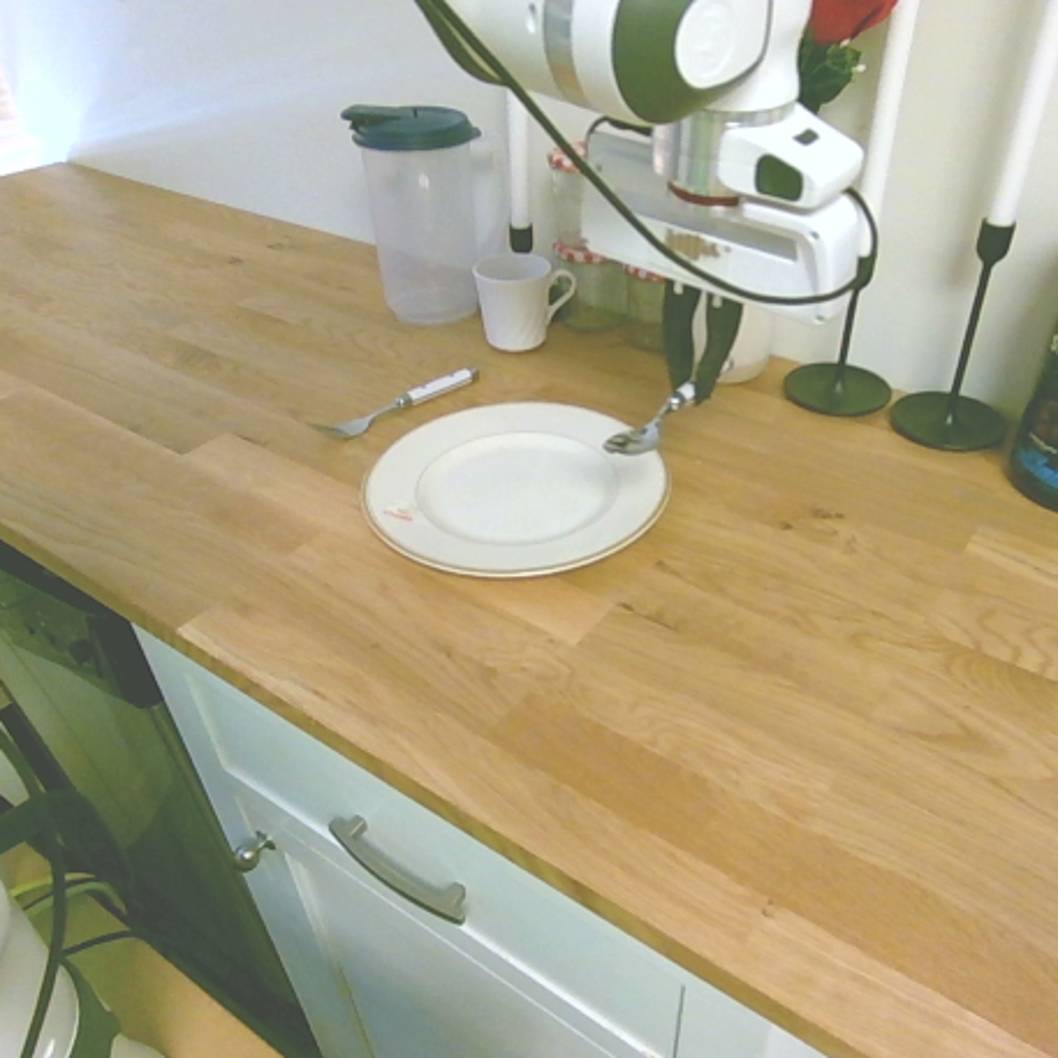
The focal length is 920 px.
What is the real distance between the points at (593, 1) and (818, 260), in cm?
20.5
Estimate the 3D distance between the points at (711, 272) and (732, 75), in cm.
15.7
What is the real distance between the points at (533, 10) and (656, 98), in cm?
7.6
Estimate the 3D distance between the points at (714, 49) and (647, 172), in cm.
15.3
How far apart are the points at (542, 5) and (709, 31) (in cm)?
8.4
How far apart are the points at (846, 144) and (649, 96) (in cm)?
15.6
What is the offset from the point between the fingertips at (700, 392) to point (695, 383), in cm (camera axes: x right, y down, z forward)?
-0.4, -0.6, -0.9
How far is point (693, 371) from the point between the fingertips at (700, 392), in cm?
2.5
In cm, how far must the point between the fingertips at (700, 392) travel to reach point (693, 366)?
2.9
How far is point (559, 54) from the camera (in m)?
0.46
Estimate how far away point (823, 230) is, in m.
0.54
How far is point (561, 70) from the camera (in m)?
0.47
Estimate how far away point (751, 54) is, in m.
0.47
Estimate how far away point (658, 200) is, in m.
0.61
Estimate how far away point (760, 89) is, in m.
0.52
